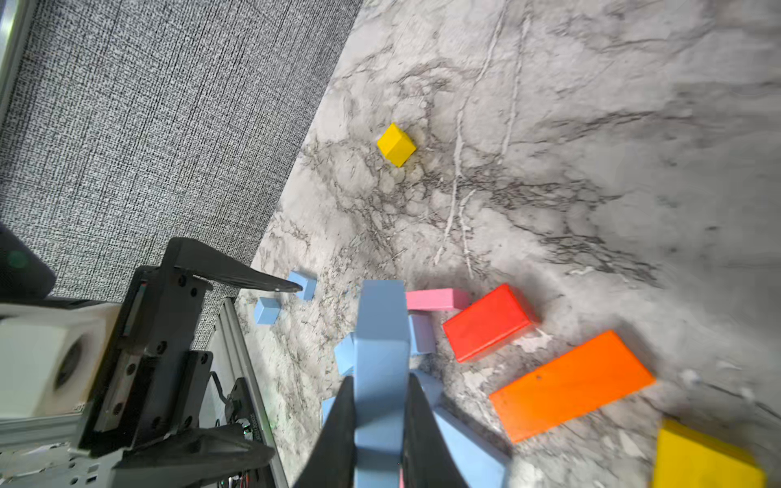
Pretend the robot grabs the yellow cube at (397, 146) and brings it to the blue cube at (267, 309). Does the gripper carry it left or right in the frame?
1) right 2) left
2
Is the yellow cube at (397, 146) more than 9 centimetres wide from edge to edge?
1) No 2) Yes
1
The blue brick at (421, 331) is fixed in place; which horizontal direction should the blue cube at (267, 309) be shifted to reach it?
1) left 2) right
2
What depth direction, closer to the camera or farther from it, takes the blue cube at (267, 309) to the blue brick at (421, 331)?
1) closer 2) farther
1
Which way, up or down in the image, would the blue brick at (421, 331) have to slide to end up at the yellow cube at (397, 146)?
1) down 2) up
2
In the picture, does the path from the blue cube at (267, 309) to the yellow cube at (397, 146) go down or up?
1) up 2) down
1
